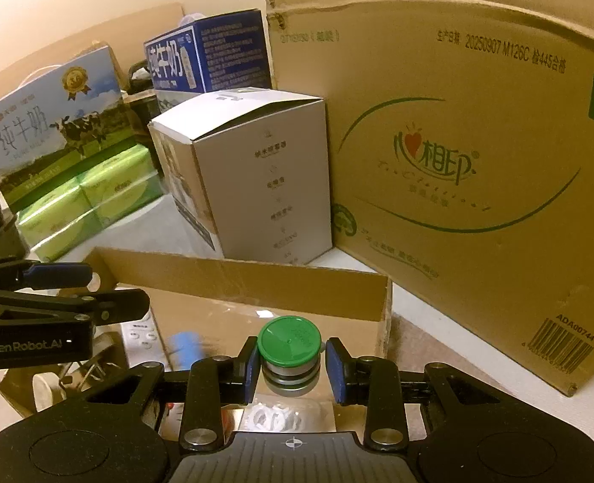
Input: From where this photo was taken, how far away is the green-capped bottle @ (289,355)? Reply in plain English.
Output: Its depth is about 4.9 inches.
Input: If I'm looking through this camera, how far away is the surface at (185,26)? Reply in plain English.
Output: It's about 11.7 inches away.
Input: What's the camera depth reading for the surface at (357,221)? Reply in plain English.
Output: About 13.2 inches from the camera.
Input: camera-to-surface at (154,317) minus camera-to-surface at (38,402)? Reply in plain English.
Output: 4.6 inches, approximately.
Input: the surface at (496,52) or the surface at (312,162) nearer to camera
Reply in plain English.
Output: The surface at (496,52).
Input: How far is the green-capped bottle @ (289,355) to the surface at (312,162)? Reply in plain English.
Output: My estimate is 8.6 inches.
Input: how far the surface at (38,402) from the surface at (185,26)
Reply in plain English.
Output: About 17.2 inches, straight-line.
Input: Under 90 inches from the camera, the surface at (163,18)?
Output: yes
